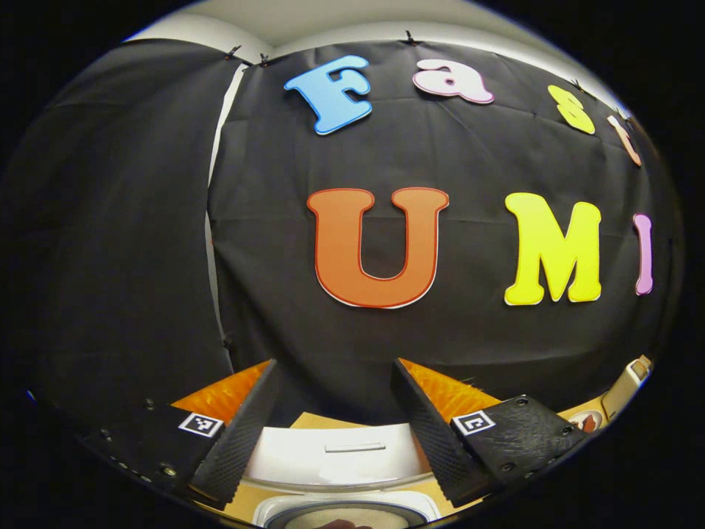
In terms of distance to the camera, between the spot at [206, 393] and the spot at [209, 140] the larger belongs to the spot at [209, 140].
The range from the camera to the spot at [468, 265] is 45.6 centimetres.
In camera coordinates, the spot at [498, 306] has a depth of 44.1 centimetres.
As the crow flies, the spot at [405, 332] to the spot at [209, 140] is 77.7 centimetres.
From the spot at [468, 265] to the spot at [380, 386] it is 38.3 centimetres.
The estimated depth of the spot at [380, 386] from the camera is 50.2 centimetres.
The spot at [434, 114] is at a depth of 44.3 centimetres.
